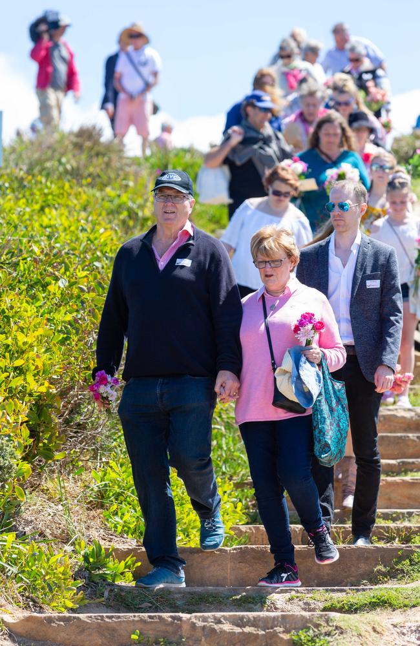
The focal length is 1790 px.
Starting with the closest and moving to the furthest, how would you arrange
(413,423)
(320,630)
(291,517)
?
(320,630) → (291,517) → (413,423)

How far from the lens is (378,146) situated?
19.4 metres

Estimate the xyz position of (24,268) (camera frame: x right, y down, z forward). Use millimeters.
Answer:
(-1148, -338, 11074)

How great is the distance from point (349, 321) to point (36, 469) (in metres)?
2.04

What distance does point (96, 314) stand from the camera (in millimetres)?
11104

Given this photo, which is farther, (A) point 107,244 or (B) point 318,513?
(A) point 107,244

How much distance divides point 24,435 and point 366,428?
194cm

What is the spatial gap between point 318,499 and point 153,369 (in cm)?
103

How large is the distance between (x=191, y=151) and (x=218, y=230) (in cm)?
414

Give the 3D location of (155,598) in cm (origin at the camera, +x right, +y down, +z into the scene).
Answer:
(-27, 134, 874)

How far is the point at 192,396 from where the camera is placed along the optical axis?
868 centimetres

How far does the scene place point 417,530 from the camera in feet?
34.4

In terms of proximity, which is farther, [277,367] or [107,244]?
[107,244]

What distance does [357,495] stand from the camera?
995 centimetres

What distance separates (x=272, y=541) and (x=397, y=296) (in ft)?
5.27

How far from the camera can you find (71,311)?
1092cm

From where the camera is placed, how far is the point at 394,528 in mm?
10523

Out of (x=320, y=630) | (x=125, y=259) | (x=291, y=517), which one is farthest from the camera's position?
(x=291, y=517)

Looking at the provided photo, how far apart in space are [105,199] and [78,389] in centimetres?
764

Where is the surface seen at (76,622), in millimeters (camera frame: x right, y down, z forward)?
(-609, 1367, 8177)

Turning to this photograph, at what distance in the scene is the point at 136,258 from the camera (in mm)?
9108

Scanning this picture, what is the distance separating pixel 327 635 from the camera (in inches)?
305
